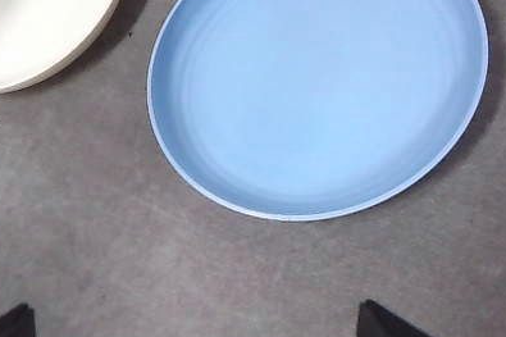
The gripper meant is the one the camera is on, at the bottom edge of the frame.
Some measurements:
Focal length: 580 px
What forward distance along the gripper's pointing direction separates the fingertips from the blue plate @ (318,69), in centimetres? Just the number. 26.1
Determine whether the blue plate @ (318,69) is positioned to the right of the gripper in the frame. yes
